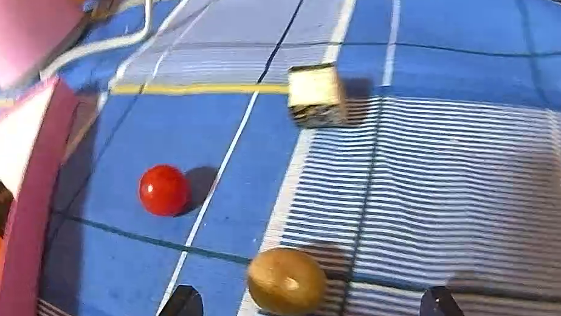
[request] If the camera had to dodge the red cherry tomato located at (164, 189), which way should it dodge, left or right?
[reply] Right.
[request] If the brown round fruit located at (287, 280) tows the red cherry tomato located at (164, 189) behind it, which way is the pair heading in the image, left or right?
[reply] Right.
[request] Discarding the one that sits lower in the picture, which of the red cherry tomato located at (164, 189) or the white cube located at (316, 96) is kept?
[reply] The white cube.
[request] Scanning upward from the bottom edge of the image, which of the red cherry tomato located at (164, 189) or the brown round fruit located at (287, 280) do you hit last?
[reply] The red cherry tomato.
